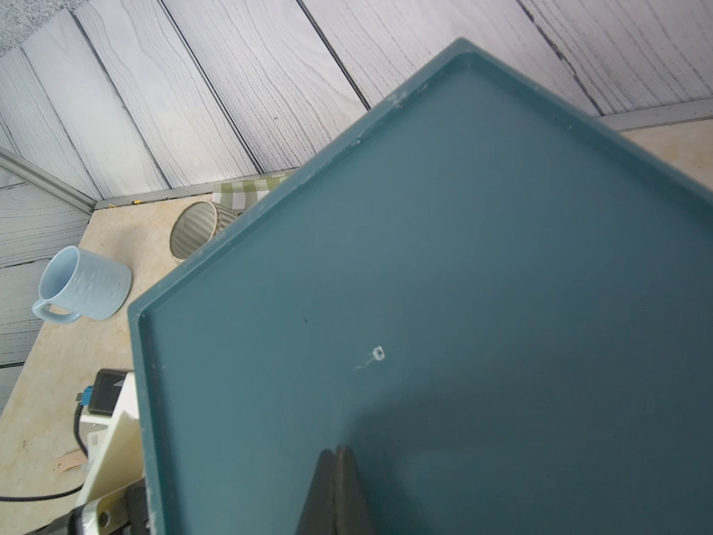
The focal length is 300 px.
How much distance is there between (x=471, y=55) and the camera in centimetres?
13.5

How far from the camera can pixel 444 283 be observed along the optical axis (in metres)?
0.105

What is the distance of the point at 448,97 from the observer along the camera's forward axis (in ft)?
0.442

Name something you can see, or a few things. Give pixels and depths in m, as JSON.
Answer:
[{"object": "light blue mug", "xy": [84, 284], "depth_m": 0.431}]

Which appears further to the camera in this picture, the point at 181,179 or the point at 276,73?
the point at 181,179

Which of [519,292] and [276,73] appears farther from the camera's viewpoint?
[276,73]

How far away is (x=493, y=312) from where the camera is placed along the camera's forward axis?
0.097 meters

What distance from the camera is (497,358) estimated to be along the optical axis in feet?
0.296

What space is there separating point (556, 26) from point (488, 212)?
1.067ft

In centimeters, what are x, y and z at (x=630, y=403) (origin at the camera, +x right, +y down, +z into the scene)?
(7.0, 3.3, 7.9)

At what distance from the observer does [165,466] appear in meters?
0.103

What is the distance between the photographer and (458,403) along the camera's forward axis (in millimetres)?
87

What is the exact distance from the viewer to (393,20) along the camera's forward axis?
1.148ft

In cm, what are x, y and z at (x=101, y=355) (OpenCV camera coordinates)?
(-41.3, 13.2, 45.6)

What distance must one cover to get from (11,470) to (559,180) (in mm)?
773

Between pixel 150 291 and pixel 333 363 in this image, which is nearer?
pixel 333 363

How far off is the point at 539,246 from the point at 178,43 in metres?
0.503

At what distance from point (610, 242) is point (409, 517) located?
0.316ft
